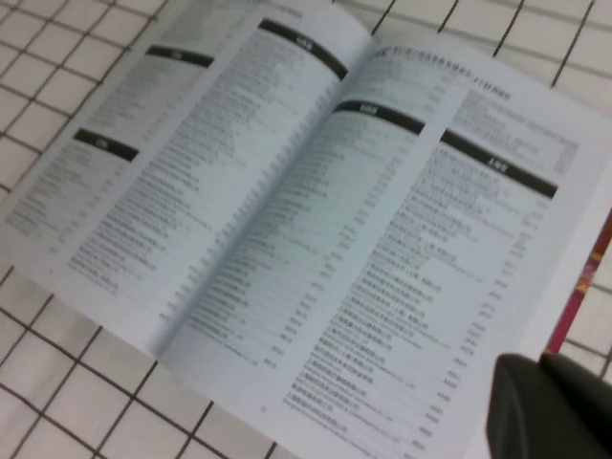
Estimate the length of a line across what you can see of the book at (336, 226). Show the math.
True size ≈ 39.1 cm
Edges: (90, 99), (549, 336)
Size in the image = √((549 - 90)² + (336 - 99)²) = 517 px
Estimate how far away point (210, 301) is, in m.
0.377
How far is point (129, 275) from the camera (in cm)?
37.9
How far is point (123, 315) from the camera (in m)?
0.368
